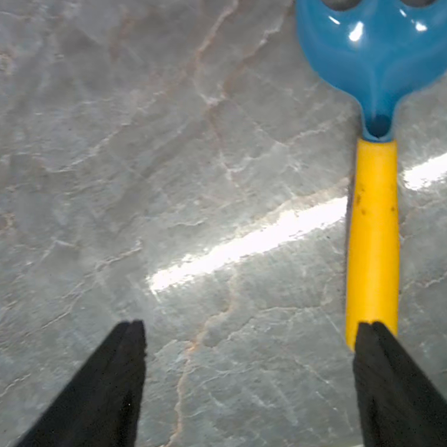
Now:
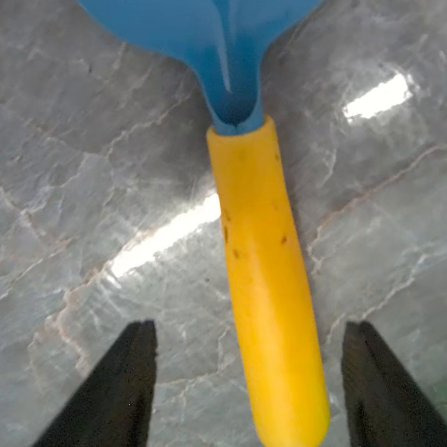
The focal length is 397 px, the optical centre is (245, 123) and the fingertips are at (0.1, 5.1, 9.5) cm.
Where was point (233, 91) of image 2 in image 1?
[377, 119]
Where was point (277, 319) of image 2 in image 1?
[381, 258]
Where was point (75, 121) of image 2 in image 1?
[276, 122]
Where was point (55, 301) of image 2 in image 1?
[229, 232]
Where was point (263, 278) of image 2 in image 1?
[378, 227]
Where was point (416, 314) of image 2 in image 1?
out of view
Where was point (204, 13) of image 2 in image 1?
[369, 76]
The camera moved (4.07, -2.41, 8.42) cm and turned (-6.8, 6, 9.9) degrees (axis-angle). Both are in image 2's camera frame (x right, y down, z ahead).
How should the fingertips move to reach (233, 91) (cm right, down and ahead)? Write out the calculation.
Match in image 1: (377, 119)
Lens distortion: small
Corrected for the turn = (377, 119) rotated by (6.8, -6, -9.9) degrees = (327, 54)
Parallax in x = 327 - 233 = 94 px
Pixels from centre = 327 - 245 = 82 px
Depth = (focal length * move right - pixels from centre * move ahead) / parallax = (397 * 4.07 - 82 * 8.42) / 94 = (1615.79 - 690.44) / 94 = 925.35 / 94 = 9.8 cm
Right of the camera = (x - centre x) * depth / focal length = (233 - 245) * 9.8 / 397 = -0.3 cm
Down from the camera = (y - centre y) * depth / focal length = (91 - 123) * 9.8 / 397 = -0.8 cm
From the fingertips = (right, down, depth) - fingertips = (-0.3, -0.8, 9.8) - (0.1, 5.1, 9.5) = (-0.4, -5.9, 0.3) cm
Is that point where the fingertips would close? no
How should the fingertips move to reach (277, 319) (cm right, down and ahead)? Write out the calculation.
Match in image 1: (381, 258)
Lens distortion: small
Corrected for the turn = (381, 258) rotated by (6.8, -6, -9.9) degrees = (349, 184)
Parallax in y = 184 - 319 = -135 px
Pixels from centre = 184 - 123 = 61 px
Depth = (focal length * move down - pixels from centre * move ahead) / parallax = (397 * (-2.41) - 61 * 8.42) / (-135) = (-956.77 - 513.62) / (-135) = -1470.39 / (-135) = 10.9 cm
Right of the camera ~ 0.9 cm
Down from the camera ~ 5.0 cm
From the fingertips = (right, down, depth) - fingertips = (0.9, 5.0, 10.9) - (0.1, 5.1, 9.5) = (0.8, -0.1, 1.4) cm
Is that point where the fingertips would close? maybe
